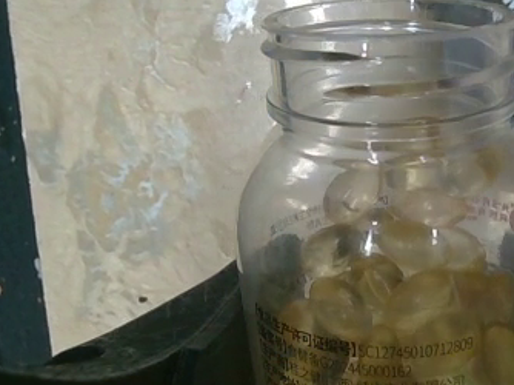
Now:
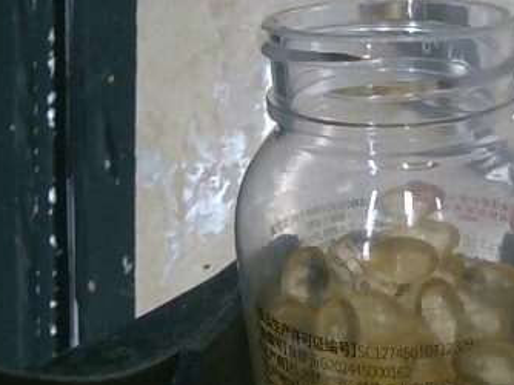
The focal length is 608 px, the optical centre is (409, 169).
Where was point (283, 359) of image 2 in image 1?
on the gripper
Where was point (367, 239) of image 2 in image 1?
moved
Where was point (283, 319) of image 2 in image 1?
on the gripper
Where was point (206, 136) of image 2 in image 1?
[130, 121]
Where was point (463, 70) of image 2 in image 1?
moved
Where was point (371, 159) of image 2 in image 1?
moved
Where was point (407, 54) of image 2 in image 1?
moved
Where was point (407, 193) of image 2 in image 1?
moved
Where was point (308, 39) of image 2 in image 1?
moved
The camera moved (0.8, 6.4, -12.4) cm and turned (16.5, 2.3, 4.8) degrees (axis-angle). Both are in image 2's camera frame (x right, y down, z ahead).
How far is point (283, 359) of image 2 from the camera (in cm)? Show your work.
Same point in image 1: it moves with the camera, so can't triangulate
Depth by eye ≈ 8.9 cm
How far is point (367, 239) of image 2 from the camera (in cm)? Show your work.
Same point in image 1: it moved, so can't triangulate
Depth by eye ≈ 8.4 cm
